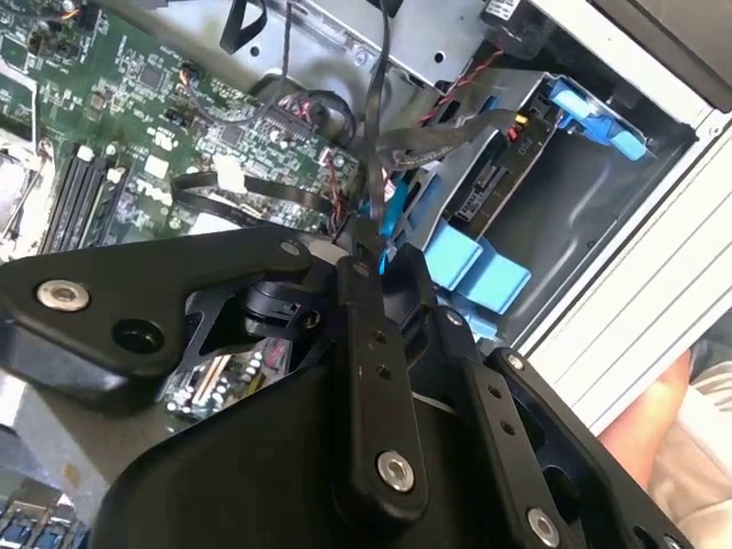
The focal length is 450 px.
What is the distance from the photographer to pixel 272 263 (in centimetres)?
10.3

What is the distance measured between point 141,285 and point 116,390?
20 mm

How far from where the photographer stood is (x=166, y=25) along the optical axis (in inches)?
11.03

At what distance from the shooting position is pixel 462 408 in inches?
3.47

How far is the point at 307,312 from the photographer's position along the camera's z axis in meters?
0.110

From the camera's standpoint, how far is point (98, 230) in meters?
0.313

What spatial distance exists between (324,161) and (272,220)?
58 millimetres

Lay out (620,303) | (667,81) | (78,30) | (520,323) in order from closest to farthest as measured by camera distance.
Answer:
(667,81) < (520,323) < (78,30) < (620,303)

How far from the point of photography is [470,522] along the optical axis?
69 millimetres

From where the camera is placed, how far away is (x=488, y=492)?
7.0cm

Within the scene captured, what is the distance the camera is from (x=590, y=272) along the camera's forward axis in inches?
8.09

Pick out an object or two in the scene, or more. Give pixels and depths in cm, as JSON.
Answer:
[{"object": "disk", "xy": [493, 180], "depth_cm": 19.9}]

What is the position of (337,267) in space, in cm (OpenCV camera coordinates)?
(-0.7, -0.2, 11.7)

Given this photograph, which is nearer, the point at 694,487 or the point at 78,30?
the point at 78,30

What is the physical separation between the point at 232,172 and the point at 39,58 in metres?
0.171

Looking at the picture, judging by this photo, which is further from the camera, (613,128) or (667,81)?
(613,128)

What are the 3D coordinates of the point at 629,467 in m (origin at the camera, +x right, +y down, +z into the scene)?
(0.303, 0.222, 0.513)
